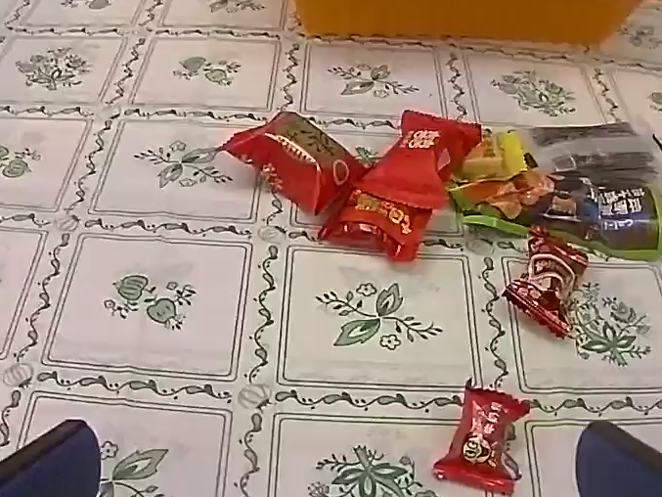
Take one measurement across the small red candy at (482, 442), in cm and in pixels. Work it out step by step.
True size ≈ 3.8 cm
Opposite edges: (470, 488), (497, 392)
Size in pixels = sqrt((497 - 470)^2 + (488 - 392)^2) = 100 px
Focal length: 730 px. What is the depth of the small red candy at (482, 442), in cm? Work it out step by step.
Depth = focal length * true size / size in pixels = 730 * 3.8 / 100 = 27.7 cm
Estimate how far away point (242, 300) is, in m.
0.321
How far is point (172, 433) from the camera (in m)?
0.276
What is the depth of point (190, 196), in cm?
36.1
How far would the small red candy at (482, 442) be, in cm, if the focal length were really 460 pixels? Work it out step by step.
Depth = focal length * true size / size in pixels = 460 * 3.8 / 100 = 17.5 cm
